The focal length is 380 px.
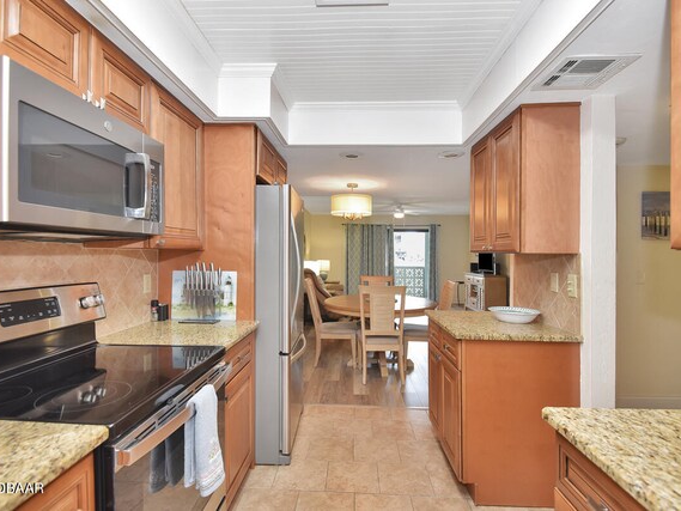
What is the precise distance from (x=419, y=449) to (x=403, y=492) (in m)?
0.49

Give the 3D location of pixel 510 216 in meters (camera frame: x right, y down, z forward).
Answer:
(0.96, -0.22, 2.19)

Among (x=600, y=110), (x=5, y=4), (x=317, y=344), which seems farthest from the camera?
(x=317, y=344)

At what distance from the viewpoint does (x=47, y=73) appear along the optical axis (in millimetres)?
1101

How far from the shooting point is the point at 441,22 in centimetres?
178

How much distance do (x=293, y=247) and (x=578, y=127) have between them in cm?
175

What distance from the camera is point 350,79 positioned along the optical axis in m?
2.37

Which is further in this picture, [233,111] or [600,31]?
[233,111]

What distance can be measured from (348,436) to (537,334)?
4.90ft

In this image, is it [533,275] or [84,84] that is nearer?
[84,84]

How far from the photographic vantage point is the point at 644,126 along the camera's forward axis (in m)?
2.34

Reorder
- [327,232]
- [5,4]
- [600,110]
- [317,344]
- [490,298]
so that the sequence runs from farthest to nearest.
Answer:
[327,232]
[490,298]
[317,344]
[600,110]
[5,4]

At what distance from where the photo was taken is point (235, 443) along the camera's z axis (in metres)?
1.91

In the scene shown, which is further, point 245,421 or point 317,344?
point 317,344

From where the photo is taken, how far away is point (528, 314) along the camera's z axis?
7.49 ft

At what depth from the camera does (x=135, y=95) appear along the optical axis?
161 cm

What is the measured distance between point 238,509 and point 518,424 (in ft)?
4.94

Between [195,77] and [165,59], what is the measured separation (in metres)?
0.30

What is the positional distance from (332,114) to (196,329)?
179 centimetres

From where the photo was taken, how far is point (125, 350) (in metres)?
1.61

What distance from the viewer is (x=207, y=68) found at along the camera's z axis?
2078mm

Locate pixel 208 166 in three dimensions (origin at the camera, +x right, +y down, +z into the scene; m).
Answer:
(-0.81, -0.54, 2.31)

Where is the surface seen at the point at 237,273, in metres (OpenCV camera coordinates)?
(-0.63, 0.11, 2.29)
